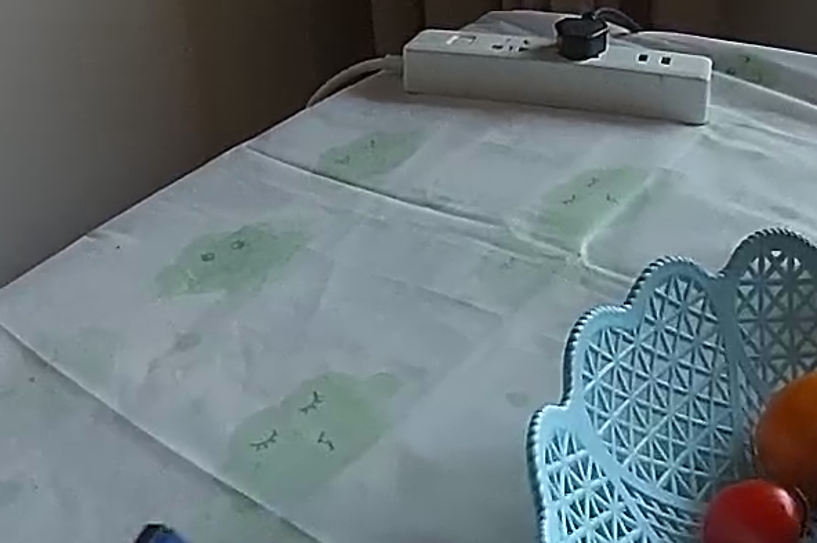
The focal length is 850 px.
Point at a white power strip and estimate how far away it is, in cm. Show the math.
Location: (489, 66)
Opposite edges: (403, 52), (708, 86)
Apparent span = sqrt((708 - 403)^2 + (86 - 52)^2) = 307 px
True span ≈ 18.6 cm
Distance = focal length * true span / apparent span = 850 * 18.6 / 307 = 51.5 cm
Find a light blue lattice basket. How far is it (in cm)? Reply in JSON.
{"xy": [674, 371], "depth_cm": 25.0}
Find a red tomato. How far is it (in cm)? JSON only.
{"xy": [750, 534], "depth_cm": 21.1}
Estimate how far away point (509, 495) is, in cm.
25.0
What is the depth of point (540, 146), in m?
0.448
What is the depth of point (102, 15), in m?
0.637
